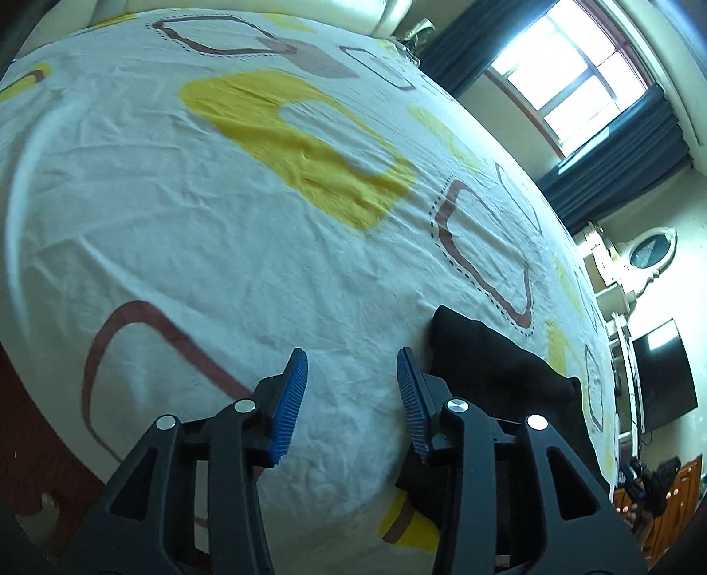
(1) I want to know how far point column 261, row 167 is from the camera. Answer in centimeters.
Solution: 18.5
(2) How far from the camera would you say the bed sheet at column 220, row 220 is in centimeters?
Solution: 14.7
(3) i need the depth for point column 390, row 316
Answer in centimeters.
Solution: 19.0
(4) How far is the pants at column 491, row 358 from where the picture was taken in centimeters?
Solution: 19.0
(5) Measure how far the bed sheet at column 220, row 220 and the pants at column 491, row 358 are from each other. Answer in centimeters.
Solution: 21.5
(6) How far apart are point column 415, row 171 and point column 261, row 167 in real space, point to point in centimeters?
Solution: 22.3
